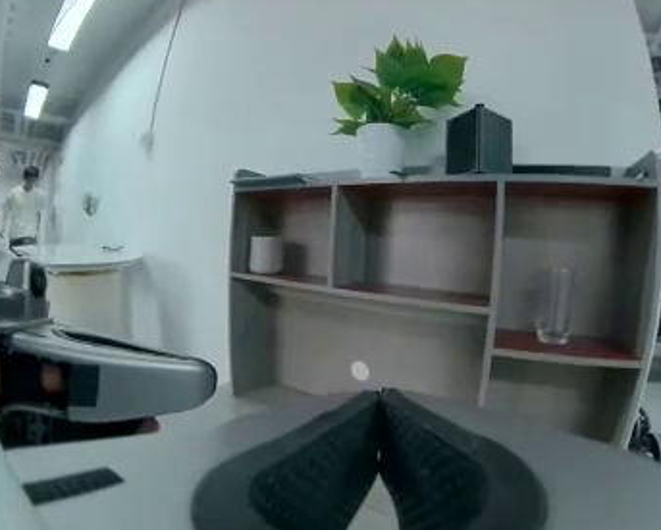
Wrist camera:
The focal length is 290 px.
depth at pixel 382,232 (inches):
25.9
depth to pixel 515,166 (inches):
15.3
pixel 168,345 depth estimate (inches):
51.5
pixel 365,16 distance from viewpoint (inches):
26.0
pixel 550,182 z distance from camera (inches):
13.8
measured depth of pixel 555,58 (inches):
16.0
measured depth of pixel 141,151 (inches):
58.5
